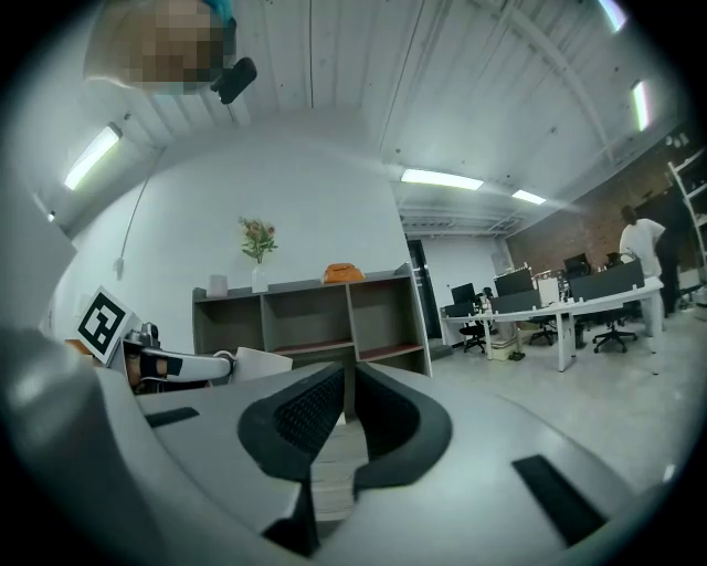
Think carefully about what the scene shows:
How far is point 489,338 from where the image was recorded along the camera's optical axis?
2293mm

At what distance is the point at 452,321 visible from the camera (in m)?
3.313

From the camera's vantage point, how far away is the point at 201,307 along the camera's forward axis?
56.9 cm

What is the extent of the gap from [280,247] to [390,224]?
22.62 inches

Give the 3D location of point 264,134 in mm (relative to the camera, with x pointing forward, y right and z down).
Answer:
(948, -678, -1124)

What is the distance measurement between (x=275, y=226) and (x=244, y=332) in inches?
20.67

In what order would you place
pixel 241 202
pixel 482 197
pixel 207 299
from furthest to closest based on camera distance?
pixel 482 197, pixel 241 202, pixel 207 299

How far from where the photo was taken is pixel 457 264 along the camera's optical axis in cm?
393.3

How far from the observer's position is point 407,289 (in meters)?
0.689

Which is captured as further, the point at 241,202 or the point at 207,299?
the point at 241,202

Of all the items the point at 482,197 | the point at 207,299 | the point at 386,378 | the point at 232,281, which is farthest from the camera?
the point at 482,197

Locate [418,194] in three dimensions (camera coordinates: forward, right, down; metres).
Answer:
(2.523, 1.095, -1.457)

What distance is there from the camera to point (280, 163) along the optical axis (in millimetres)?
883

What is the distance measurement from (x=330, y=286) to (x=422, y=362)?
472 millimetres

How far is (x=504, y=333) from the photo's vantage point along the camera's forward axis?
7.354 feet

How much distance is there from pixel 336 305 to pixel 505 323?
3176 millimetres

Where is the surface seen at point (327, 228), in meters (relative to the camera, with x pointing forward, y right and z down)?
(0.807, -0.127, -0.262)

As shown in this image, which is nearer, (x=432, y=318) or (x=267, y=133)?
(x=267, y=133)

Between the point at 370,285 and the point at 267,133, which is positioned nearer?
the point at 370,285

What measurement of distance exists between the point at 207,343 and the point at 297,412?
2.675ft

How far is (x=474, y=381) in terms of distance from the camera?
172.2 centimetres

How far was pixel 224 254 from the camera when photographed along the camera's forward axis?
0.718 m

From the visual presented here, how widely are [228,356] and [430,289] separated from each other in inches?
164.19
